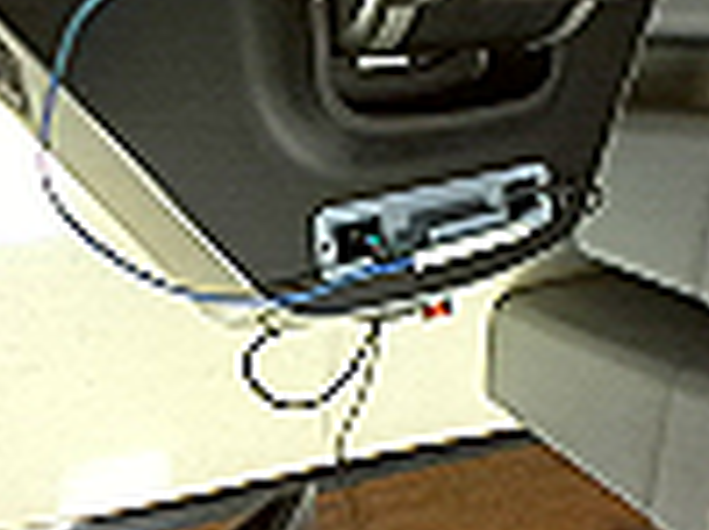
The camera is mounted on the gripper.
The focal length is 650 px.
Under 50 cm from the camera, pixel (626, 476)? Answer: No
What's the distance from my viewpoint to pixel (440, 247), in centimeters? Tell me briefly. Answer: Relative to the camera, pixel (440, 247) sits at a depth of 45.7 cm.
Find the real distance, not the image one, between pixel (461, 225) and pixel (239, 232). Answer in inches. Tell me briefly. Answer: The real-world distance between pixel (461, 225) and pixel (239, 232) is approximately 6.3 in.
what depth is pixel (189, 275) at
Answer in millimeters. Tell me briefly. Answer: The camera is separated from pixel (189, 275) by 496 mm.
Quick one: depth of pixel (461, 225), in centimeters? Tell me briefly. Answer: In camera coordinates, pixel (461, 225) has a depth of 46.9 cm.
